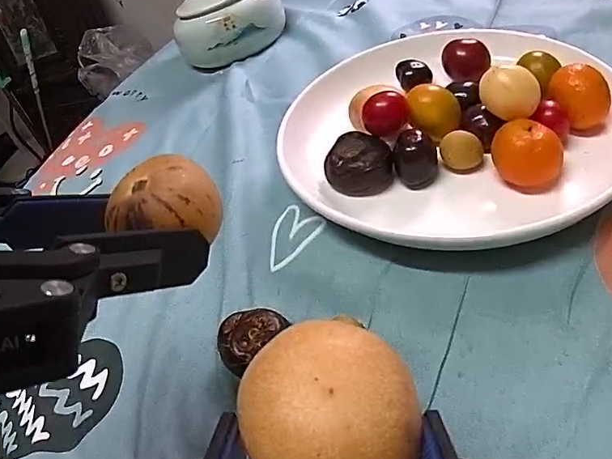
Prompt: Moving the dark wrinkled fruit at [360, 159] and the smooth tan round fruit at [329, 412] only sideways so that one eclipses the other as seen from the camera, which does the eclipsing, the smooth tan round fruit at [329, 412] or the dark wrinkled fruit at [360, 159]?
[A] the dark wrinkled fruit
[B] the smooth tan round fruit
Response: B

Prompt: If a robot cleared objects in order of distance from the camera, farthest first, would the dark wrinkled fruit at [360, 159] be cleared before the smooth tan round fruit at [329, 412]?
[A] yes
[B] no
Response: A

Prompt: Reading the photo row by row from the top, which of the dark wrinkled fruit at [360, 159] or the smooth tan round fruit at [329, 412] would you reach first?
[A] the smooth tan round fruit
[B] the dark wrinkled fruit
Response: B

